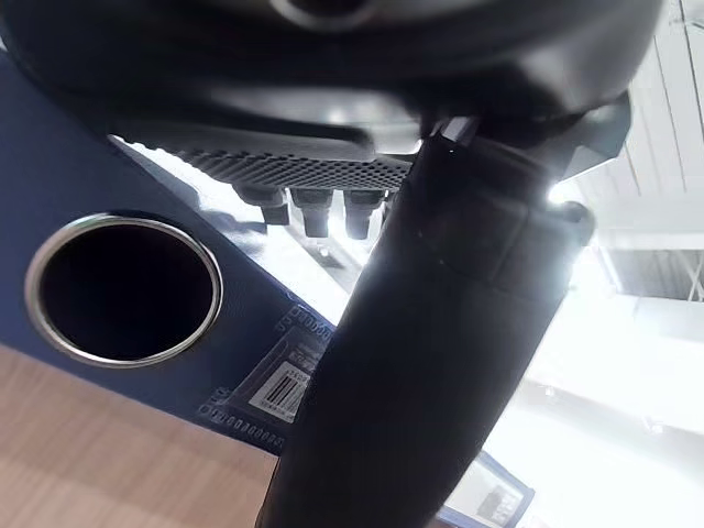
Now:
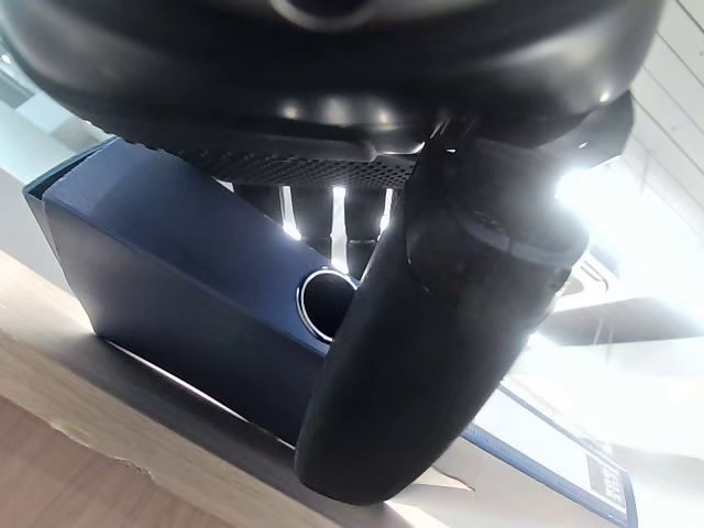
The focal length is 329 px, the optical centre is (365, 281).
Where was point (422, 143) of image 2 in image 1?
on the gripper
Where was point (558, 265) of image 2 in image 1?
moved
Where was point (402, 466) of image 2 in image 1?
on the gripper
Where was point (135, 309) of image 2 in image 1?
out of view
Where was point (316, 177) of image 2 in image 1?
on the gripper
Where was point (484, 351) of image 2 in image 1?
on the gripper
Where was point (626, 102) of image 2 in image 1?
on the gripper
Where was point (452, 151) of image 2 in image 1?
on the gripper
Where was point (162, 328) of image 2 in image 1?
out of view
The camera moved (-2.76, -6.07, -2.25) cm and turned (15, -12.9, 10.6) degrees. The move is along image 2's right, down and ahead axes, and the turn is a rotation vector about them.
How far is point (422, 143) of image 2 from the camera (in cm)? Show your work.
Match in image 1: it moves with the camera, so can't triangulate
Estimated depth ≈ 5.3 cm
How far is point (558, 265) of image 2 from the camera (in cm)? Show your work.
Match in image 1: it moved, so can't triangulate
Estimated depth ≈ 4.3 cm
